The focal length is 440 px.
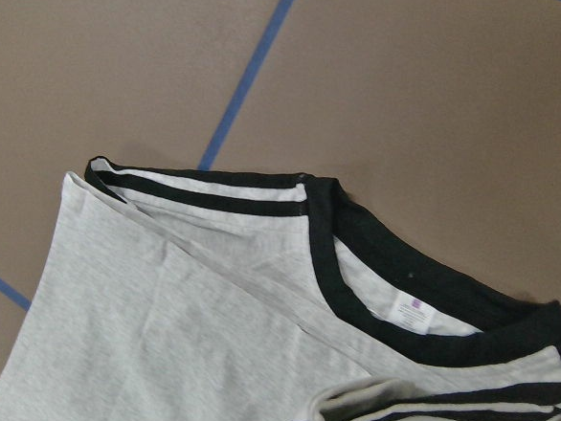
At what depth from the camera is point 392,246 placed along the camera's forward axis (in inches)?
11.92

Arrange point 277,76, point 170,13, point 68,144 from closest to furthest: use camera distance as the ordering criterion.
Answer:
point 277,76 → point 170,13 → point 68,144

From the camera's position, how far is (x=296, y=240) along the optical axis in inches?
12.61

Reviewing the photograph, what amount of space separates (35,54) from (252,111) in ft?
0.70

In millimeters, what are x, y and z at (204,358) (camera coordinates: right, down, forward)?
(-58, 113, 339)

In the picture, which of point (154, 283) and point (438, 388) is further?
point (154, 283)

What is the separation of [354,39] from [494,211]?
0.493ft

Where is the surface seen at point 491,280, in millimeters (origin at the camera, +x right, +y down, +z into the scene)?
(136, 45, 286)

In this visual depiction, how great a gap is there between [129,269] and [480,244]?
26.3 centimetres

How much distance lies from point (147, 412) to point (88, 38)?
0.31 metres

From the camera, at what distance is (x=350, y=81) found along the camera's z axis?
31.1cm

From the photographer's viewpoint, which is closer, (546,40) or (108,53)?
(546,40)

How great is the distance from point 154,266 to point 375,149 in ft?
0.63

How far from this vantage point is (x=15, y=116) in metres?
0.39

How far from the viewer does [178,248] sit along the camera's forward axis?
346 mm

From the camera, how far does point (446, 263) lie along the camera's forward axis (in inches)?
11.58

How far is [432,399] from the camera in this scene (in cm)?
26.6

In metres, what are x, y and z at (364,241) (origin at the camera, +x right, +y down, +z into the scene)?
(0.058, 0.022, 0.307)

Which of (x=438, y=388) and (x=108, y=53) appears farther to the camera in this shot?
(x=108, y=53)

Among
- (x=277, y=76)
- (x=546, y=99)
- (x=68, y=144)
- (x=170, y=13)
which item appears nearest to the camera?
(x=546, y=99)

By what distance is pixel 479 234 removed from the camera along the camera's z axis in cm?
28.8

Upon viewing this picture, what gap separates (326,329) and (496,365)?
11.0 cm

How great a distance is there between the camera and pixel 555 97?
0.905 ft
